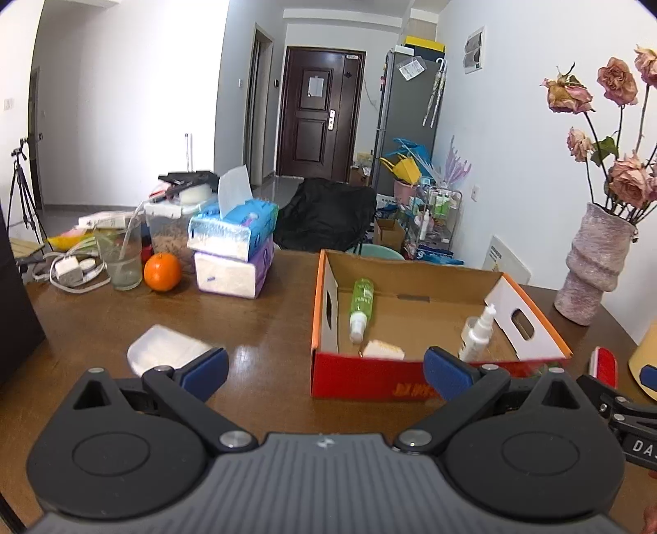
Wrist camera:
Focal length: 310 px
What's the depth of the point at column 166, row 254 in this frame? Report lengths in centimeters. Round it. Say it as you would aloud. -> forty-five centimetres
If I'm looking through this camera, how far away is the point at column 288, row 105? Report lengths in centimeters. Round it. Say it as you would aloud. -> four hundred twelve centimetres
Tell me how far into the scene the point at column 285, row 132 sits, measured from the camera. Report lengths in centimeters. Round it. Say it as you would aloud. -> four hundred thirty-three centimetres
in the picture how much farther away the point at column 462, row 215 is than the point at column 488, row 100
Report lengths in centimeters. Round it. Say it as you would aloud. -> forty centimetres
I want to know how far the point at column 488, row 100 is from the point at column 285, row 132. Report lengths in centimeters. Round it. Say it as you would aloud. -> three hundred forty-five centimetres
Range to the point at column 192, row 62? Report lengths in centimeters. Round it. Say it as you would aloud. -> two hundred two centimetres
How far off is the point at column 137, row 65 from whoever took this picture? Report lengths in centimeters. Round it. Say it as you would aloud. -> two hundred centimetres
